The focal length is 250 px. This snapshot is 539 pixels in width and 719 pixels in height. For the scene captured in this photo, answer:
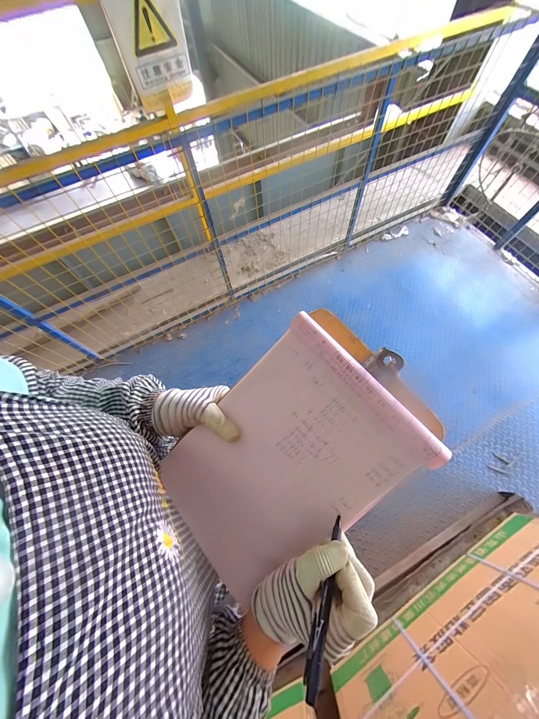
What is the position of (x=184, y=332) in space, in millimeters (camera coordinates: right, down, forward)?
(-584, -186, 1686)

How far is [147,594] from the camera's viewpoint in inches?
7.02

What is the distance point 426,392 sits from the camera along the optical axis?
4.802 ft

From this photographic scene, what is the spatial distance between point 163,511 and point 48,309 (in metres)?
1.380

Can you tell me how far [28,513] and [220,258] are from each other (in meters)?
1.427

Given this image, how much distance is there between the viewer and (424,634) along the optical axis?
2.668 feet

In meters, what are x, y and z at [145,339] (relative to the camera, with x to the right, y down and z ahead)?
(-0.827, -0.135, 1.645)

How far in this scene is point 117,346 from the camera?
159.1cm

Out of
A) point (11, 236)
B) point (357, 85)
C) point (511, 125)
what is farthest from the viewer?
point (511, 125)

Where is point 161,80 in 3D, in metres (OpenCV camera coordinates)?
(-0.500, -1.288, 1.137)

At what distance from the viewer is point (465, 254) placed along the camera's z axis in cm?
182.6

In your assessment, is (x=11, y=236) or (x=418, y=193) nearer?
(x=11, y=236)

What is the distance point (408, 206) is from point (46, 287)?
2300mm

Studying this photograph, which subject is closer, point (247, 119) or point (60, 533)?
point (60, 533)

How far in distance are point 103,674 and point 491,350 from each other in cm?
209.2

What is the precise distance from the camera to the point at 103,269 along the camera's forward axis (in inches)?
45.22

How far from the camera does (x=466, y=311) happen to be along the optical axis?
5.538 feet

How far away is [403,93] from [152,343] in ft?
6.182

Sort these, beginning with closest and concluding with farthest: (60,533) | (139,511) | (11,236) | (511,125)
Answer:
(60,533)
(139,511)
(11,236)
(511,125)

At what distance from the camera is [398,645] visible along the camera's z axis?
83.5cm

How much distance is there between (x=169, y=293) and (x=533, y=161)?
238.2cm

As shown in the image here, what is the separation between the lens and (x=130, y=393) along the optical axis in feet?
1.105

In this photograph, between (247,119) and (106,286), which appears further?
(106,286)
